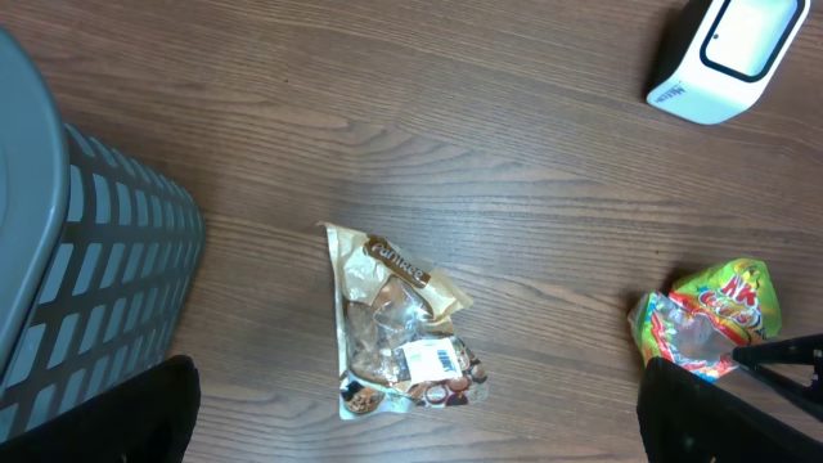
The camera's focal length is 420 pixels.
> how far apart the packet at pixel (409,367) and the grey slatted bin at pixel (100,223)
Estimated: 10.7 inches.
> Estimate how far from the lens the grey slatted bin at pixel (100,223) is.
8.3 inches.
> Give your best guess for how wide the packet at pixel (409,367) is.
Maybe 4.7 inches.
